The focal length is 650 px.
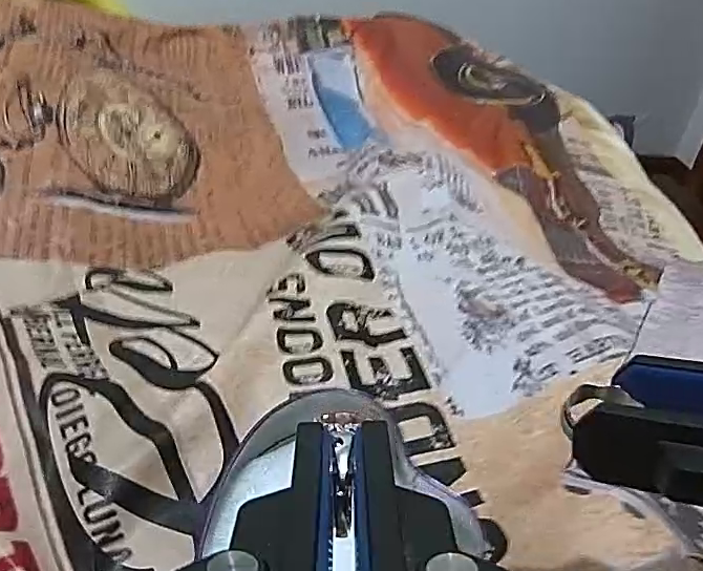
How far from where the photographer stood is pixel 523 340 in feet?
1.106

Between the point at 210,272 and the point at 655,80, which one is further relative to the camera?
the point at 655,80

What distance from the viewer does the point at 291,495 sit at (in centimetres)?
9.7

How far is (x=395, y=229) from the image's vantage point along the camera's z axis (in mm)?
415

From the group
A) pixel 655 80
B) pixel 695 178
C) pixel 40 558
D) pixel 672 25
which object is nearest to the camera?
pixel 40 558

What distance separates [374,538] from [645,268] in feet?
1.501

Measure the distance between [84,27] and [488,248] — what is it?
434 mm

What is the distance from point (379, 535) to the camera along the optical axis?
3.41 inches

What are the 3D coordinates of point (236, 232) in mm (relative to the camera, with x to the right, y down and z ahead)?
(-89, -41, 493)

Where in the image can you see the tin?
(269, 464)

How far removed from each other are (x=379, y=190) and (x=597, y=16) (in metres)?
1.564

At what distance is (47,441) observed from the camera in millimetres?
233

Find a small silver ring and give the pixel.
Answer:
[343,420]

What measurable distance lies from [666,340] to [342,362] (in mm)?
203

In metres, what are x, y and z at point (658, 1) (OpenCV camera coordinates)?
(0.946, -0.870, 1.685)

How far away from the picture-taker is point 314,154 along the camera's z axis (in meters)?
0.610

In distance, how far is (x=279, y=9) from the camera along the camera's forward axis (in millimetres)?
1336

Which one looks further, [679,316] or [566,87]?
[566,87]

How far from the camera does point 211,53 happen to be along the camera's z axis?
0.680 meters
